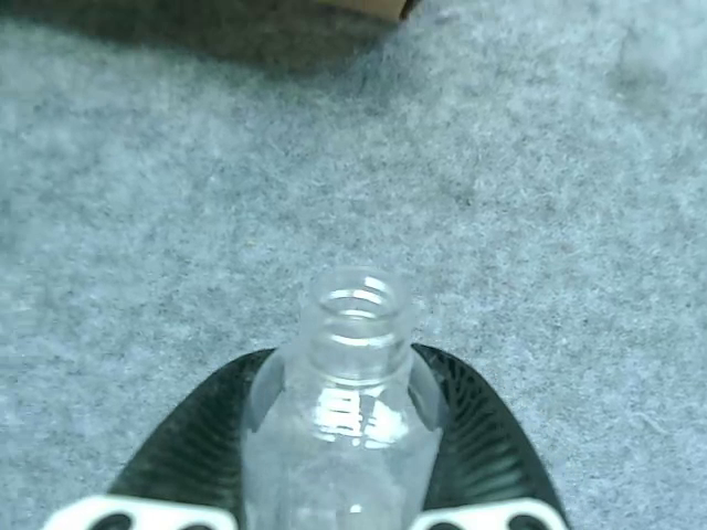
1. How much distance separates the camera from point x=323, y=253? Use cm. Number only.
16.9
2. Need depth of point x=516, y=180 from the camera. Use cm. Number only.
16.6
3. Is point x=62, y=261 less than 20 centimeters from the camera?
yes
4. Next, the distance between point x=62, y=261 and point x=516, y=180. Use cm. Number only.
15.3
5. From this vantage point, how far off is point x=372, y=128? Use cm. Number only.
16.1
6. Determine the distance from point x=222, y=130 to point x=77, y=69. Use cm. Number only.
4.7
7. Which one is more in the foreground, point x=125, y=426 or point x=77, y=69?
point x=77, y=69
